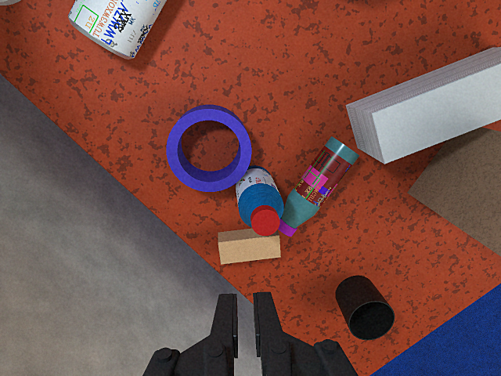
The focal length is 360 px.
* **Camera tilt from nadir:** 20 degrees
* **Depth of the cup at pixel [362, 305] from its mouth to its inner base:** 0.061 m
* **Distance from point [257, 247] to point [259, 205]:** 0.127 m
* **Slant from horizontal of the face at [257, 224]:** 0 degrees
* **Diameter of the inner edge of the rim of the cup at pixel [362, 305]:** 0.064 m
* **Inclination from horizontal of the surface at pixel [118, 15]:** 20 degrees
